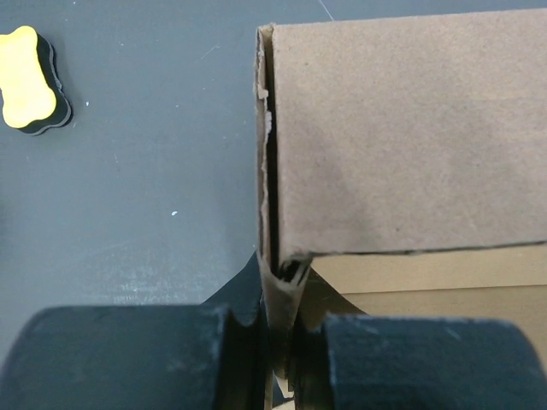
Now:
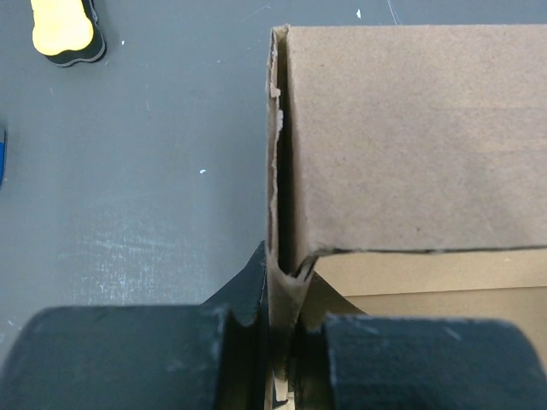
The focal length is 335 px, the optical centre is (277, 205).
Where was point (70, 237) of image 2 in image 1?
[58, 293]
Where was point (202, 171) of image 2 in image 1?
[173, 213]
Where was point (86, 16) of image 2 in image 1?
[48, 86]
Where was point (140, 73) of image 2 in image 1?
[106, 129]
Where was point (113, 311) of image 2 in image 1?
on the gripper
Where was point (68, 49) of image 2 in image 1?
[36, 119]
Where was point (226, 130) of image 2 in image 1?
[192, 170]
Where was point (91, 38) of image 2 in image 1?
[55, 106]
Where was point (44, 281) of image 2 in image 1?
hidden
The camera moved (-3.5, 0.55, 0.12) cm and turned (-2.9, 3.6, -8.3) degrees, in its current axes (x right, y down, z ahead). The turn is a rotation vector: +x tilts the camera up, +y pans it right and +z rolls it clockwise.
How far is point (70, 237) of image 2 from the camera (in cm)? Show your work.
Match in image 1: (58, 293)
Lens distortion: small
Corrected for the turn = (58, 293) rotated by (2.9, -3.6, 8.3) degrees = (19, 244)
Parallax in x = 19 − 70 = -51 px
Pixels from centre = 19 − 277 = -258 px
Depth = (focal length × move right − pixels from centre × move ahead) ÷ parallax = (335 × (-3.5) − (-258) × 0.12) ÷ (-51) = (-1172.5 − (-30.96)) ÷ (-51) = -1141.54 ÷ (-51) = 22.4 cm
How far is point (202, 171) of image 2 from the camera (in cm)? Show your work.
Match in image 1: (173, 213)
Lens distortion: small
Corrected for the turn = (173, 213) rotated by (2.9, -3.6, 8.3) degrees = (151, 179)
Parallax in x = 151 − 202 = -51 px
Pixels from centre = 151 − 277 = -126 px
Depth = (focal length × move right − pixels from centre × move ahead) ÷ parallax = (335 × (-3.5) − (-126) × 0.12) ÷ (-51) = (-1172.5 − (-15.12)) ÷ (-51) = -1157.38 ÷ (-51) = 22.7 cm
